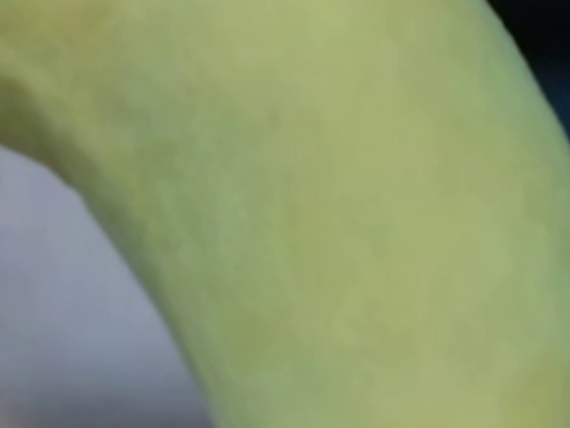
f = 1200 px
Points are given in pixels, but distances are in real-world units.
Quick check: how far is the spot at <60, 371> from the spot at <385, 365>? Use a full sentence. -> The direct distance between the spot at <60, 371> and the spot at <385, 365> works out to 0.235 m.
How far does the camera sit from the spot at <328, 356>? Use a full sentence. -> The spot at <328, 356> is at a depth of 0.088 m.
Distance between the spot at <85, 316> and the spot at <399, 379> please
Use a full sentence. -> The spot at <85, 316> and the spot at <399, 379> are 0.235 m apart.
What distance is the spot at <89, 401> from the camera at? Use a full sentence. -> From the lens, the spot at <89, 401> is about 0.311 m away.
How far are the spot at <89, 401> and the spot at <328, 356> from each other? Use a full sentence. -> Measured in 3D, the distance from the spot at <89, 401> to the spot at <328, 356> is 0.232 m.
